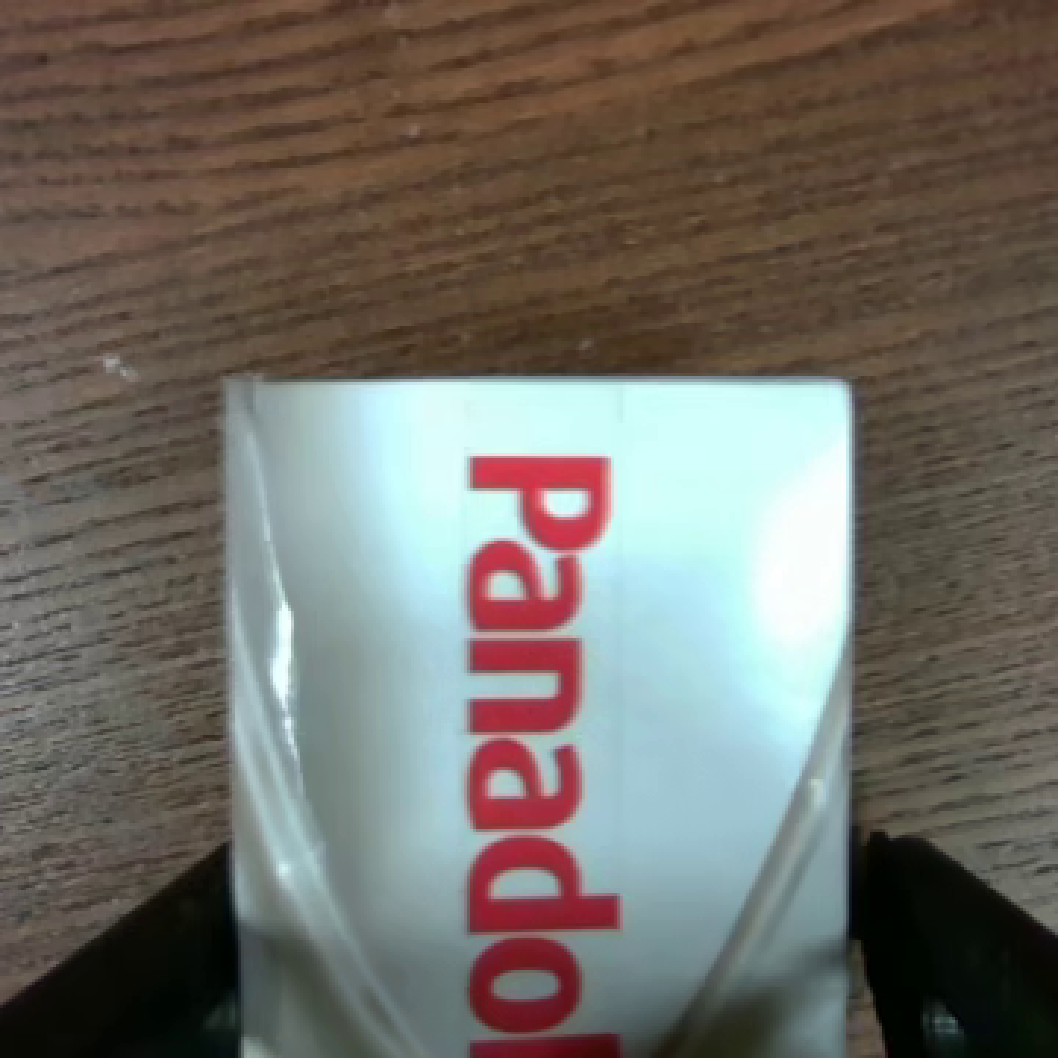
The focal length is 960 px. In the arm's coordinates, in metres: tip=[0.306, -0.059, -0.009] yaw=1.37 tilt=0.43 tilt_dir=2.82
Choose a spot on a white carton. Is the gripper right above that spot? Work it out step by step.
White carton: at (542, 556)
Where the gripper would land: (600, 875)
Error right in the picture ~ -0.006 m
Error up in the picture ~ 0.033 m
Picture right, in the arm's axes = (cos(yaw), sin(yaw)) = (cos(1.37), sin(1.37)) = (0.199, 0.980)
Picture up, in the arm's axes = (-sin(yaw), cos(yaw)) = (-0.980, 0.199)
Move = error right * picture right + error up * picture up = -0.006 * (0.199, 0.980) + 0.033 * (-0.980, 0.199) = (-0.034, 0.001) m
Goal = tip + move = (0.306, -0.059) + (-0.034, 0.001) = (0.272, -0.058) m
Distance to move = sqrt((-0.034)**2 + 0.001**2) = 0.034 m
Lined up (within 0.02 m)? 0.034 >= 0.02, so no
